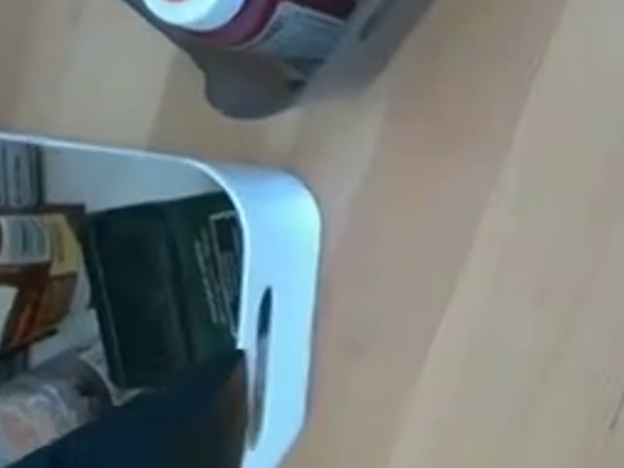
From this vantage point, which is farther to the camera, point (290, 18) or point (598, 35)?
point (598, 35)

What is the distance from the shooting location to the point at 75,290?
343mm

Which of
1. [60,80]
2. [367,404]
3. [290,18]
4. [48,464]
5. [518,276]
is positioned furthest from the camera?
[60,80]

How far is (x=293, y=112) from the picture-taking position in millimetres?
319

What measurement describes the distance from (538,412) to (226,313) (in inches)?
5.05

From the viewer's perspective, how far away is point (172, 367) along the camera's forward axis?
0.254 metres

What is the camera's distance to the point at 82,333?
362mm

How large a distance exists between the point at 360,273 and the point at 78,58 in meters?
0.152

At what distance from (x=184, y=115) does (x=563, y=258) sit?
0.162m

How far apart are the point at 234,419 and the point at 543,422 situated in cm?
22.6

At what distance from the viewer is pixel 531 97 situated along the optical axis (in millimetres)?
285

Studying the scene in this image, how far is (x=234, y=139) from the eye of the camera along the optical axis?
32.9cm

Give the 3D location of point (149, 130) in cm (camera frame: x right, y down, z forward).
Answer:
(-6.6, -4.3, 34.2)

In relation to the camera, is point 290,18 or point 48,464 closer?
point 48,464

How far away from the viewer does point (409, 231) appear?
0.308m

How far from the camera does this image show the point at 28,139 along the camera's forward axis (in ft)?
1.145

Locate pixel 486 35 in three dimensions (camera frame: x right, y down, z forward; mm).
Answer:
(64, -72, 288)

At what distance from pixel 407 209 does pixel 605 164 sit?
0.247ft

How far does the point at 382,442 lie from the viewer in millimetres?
323

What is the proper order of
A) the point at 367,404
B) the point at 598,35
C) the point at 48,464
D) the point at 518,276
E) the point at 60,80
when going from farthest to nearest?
the point at 60,80
the point at 367,404
the point at 518,276
the point at 598,35
the point at 48,464

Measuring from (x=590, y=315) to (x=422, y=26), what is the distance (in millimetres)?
124

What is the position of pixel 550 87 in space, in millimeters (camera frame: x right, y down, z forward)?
(86, -52, 282)

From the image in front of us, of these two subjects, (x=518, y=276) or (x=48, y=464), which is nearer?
(x=48, y=464)
